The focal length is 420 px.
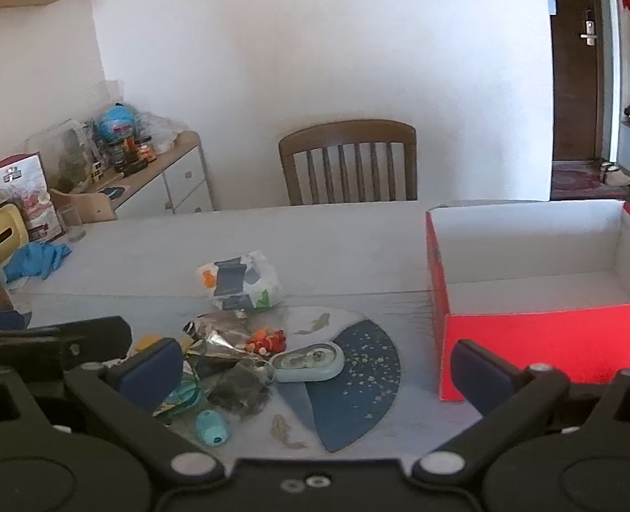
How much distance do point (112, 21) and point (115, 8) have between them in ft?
0.18

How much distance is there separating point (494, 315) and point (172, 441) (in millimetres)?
298

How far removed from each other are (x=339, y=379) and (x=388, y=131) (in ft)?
3.35

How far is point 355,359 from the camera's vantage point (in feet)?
1.47

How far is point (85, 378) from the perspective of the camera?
0.08 meters

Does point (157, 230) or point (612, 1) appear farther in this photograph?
point (612, 1)

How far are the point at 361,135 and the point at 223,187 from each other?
0.57 meters

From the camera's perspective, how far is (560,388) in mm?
76

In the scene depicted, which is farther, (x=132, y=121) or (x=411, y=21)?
(x=132, y=121)

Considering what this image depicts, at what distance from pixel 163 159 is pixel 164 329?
0.91 meters

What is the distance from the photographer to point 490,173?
1392 mm

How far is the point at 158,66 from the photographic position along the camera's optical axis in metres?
1.35

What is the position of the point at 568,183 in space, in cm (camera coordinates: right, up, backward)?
(171.6, 48.0, -246.7)

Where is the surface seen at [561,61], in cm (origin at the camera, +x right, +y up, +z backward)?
(177.0, 138.2, -241.4)

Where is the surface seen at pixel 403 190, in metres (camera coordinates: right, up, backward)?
(0.296, 0.220, -1.384)

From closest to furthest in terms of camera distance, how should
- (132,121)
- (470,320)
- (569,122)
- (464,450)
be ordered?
(464,450) → (470,320) → (132,121) → (569,122)

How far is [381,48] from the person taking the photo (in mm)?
1236

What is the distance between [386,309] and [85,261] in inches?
24.04

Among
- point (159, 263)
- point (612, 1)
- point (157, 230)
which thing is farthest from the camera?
point (612, 1)

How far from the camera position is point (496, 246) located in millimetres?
499

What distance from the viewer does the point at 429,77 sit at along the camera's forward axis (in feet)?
4.14

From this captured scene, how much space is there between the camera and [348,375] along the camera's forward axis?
0.43 m

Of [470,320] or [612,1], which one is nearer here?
[470,320]
